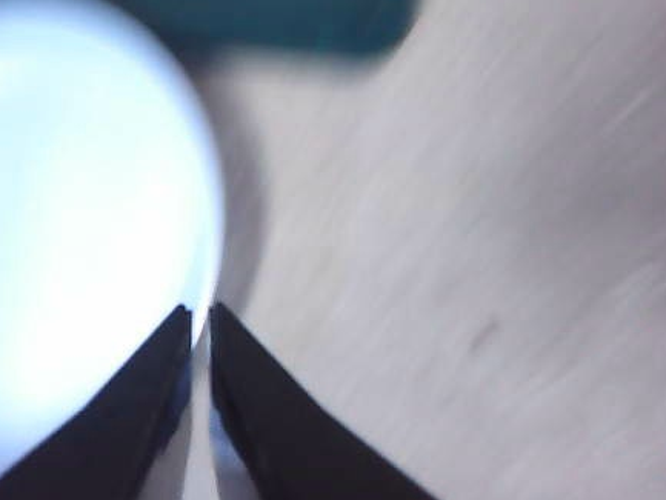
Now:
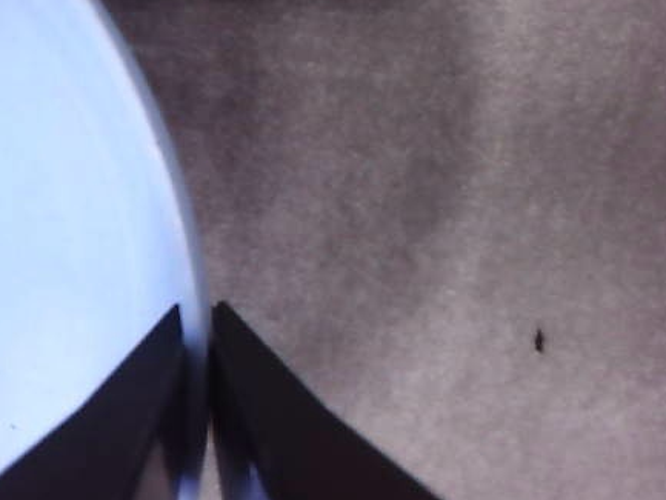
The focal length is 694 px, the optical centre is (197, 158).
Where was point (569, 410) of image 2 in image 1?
[504, 390]
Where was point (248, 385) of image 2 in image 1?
on the gripper
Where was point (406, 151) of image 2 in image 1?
[381, 188]
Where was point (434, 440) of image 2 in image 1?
[400, 417]
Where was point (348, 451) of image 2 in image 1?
on the gripper
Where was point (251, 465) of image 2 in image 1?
on the gripper
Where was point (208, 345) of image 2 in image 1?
on the gripper
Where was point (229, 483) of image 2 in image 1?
on the gripper
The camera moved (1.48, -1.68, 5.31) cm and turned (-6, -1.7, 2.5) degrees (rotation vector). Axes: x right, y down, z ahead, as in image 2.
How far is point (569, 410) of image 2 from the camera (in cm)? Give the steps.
Match in image 1: (504, 390)
Lens distortion: small
With the camera's turn undone = (504, 390) rotated by (6, 1.7, -2.5) degrees = (528, 301)
Disparity in y = 301 - 410 = -109 px
Pixels from centre = 301 - 158 = 143 px
Depth = (focal length * move down - pixels from centre * move ahead) / disparity = (694 * (-1.68) - 143 * 5.31) / (-109) = (-1165.92 - 759.33) / (-109) = -1925.25 / (-109) = 17.7 cm
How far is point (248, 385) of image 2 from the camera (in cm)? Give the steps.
Match in image 1: it moves with the camera, so can't triangulate
Depth ≈ 9.1 cm
